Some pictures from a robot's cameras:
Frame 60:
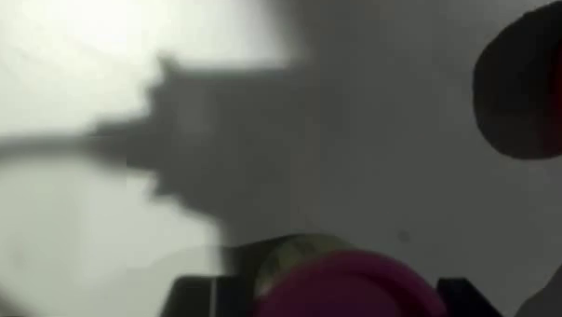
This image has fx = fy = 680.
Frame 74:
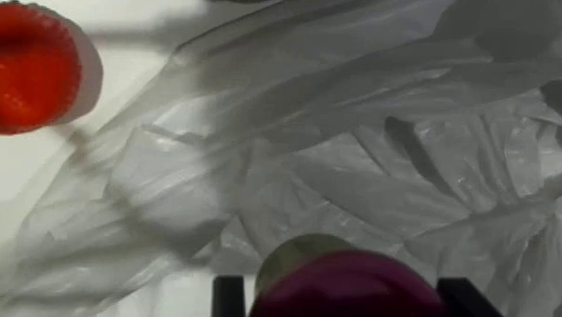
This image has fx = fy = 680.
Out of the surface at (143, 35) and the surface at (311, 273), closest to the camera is the surface at (311, 273).
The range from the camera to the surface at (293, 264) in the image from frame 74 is 5.9in.
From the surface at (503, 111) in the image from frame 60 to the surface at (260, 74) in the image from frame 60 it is 2.8in.
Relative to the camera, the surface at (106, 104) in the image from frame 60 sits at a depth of 7.8in.
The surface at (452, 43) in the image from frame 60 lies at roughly 8.0in from the camera.
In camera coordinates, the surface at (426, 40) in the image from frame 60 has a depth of 8.0in.
